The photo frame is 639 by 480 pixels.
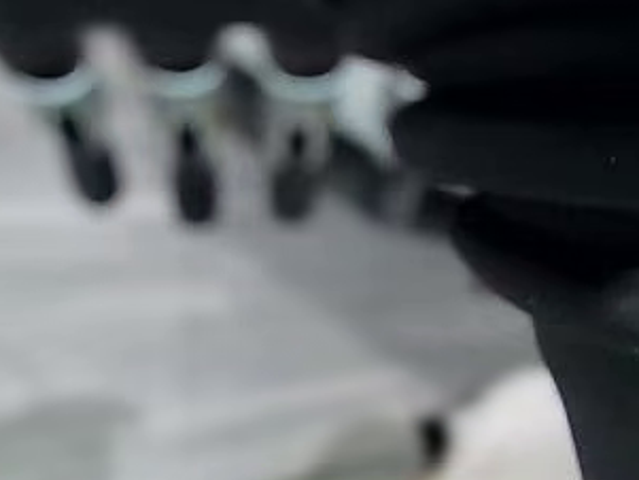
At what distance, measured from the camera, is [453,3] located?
7.4 centimetres

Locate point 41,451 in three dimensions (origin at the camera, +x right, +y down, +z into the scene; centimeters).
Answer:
(-25.0, 18.9, 56.4)

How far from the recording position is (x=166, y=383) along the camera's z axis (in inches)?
25.19

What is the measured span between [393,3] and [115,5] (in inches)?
1.87

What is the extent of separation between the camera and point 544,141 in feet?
0.241

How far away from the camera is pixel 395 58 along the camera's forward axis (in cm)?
8.6

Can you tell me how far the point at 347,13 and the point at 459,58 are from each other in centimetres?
1.5

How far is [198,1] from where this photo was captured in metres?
0.106

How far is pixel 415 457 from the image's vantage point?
748 mm

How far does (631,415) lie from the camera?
3.79 inches

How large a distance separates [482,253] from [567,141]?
0.028m

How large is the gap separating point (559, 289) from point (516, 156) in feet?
0.064

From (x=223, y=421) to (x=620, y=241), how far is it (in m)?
0.617

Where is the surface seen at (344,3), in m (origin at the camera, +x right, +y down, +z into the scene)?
(0.003, -0.027, 0.082)

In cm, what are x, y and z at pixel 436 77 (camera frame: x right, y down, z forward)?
(1.4, -1.9, 8.4)

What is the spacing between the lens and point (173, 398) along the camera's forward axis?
0.637m

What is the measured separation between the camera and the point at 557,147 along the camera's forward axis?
0.073 m
